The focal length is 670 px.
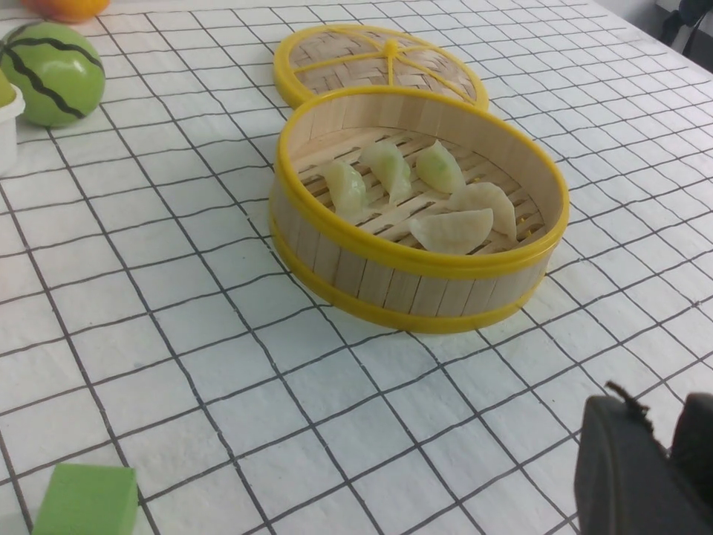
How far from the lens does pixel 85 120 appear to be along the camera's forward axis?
56.3cm

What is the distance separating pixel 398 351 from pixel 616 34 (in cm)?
79.3

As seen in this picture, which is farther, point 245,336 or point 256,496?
point 245,336

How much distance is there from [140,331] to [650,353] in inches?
14.10

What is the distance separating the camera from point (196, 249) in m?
0.476

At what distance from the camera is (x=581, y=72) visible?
0.869 metres

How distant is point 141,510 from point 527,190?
0.365 meters

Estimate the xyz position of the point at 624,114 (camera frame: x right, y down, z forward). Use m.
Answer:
(0.323, -0.185, 0.797)

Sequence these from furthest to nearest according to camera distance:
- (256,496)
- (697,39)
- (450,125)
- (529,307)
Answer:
(697,39), (450,125), (529,307), (256,496)

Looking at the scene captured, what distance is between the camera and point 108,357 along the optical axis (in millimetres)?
396

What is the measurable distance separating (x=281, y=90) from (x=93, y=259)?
10.73 inches

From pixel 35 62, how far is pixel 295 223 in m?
0.223

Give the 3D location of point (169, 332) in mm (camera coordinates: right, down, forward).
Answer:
(-114, 40, 417)

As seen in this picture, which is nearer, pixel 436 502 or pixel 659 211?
pixel 436 502

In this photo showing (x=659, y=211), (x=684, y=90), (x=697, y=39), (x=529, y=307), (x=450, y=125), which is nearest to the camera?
(x=529, y=307)

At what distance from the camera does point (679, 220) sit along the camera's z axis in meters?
0.639

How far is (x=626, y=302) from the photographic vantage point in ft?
1.739

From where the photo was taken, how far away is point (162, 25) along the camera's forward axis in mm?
714

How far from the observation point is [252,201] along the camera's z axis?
0.527 meters

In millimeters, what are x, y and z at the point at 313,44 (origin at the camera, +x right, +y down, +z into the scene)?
(-44, -228, 693)

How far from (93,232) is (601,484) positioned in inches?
17.06

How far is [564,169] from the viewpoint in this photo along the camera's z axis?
2.187 feet

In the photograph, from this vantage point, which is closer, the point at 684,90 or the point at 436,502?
the point at 436,502
